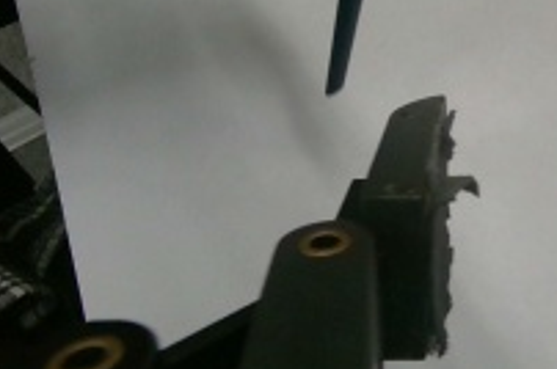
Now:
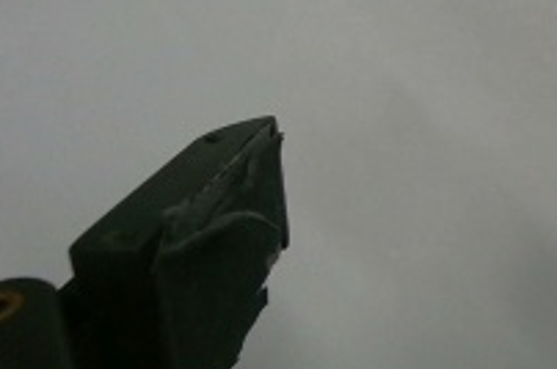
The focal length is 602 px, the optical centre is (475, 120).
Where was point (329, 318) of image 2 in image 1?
out of view
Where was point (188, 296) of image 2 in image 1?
on the gripper
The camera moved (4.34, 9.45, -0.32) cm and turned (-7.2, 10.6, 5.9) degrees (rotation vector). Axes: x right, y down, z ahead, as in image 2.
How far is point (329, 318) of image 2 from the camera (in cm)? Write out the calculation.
Same point in image 1: out of view, so can't triangulate
Depth by eye ≈ 14.9 cm
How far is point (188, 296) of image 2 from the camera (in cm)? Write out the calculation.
Same point in image 1: it moves with the camera, so can't triangulate
Depth by eye ≈ 6.8 cm
